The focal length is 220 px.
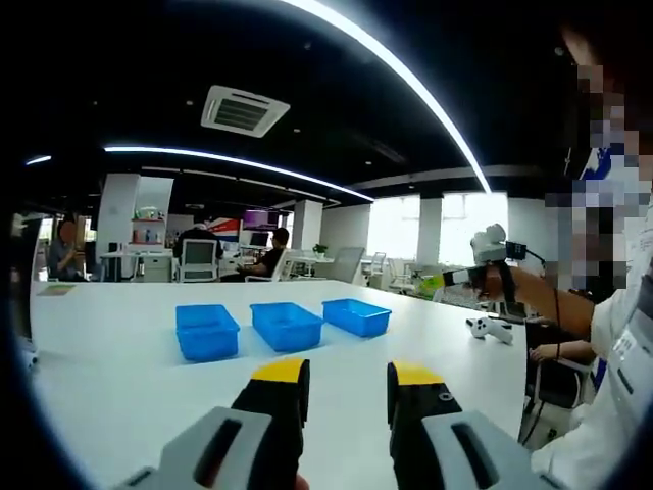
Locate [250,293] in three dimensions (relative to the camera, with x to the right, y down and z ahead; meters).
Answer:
(-0.389, 0.126, 0.857)

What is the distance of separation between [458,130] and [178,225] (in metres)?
5.95

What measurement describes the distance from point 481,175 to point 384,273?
106.04 inches

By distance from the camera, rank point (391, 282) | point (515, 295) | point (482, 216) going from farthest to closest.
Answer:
point (391, 282) > point (482, 216) > point (515, 295)

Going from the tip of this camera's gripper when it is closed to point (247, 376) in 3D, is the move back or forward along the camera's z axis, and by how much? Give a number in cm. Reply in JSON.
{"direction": "forward", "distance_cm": 16.2}

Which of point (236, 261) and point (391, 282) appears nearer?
point (236, 261)

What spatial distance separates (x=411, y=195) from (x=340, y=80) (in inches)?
129.68

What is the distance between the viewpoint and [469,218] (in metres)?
3.67

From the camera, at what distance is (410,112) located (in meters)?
2.08

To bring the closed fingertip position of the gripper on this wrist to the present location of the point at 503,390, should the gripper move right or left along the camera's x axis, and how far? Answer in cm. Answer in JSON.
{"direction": "right", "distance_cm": 27.6}

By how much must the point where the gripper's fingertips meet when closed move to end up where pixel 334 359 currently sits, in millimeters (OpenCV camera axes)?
(-13, 132, 261)

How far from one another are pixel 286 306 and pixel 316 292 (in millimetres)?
470

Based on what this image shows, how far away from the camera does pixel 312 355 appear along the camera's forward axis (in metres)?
0.39

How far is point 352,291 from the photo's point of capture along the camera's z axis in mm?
1122

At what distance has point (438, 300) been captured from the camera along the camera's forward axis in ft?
6.95

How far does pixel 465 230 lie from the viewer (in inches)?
146.72

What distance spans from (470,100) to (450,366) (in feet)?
8.59

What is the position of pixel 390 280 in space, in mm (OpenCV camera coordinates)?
(994, 341, 4426)

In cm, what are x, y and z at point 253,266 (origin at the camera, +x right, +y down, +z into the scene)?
(-99.2, 3.5, 228.6)

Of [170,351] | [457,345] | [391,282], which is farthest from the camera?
[391,282]

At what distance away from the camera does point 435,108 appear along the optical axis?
162.9cm

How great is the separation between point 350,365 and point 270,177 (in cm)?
485.0

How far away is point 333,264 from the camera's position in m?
2.05

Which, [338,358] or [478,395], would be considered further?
[338,358]

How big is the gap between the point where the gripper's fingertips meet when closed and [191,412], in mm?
227

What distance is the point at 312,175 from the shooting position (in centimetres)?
415.3

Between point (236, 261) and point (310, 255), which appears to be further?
point (310, 255)
